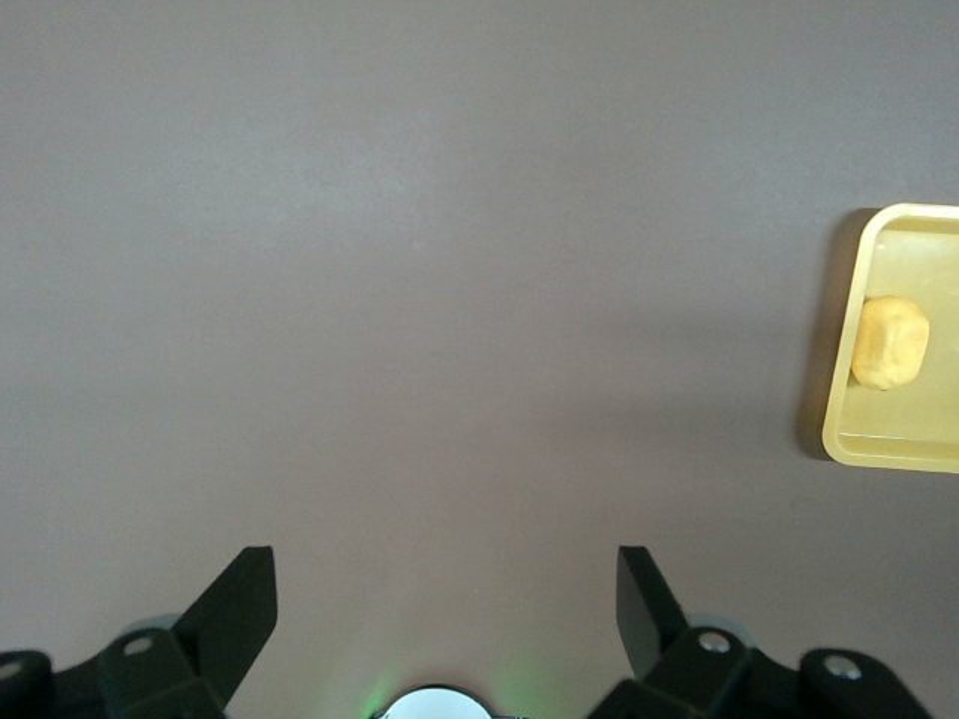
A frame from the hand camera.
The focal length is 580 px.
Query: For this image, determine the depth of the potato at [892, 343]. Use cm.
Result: 53.8 centimetres
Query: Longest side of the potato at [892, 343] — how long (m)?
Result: 0.090 metres
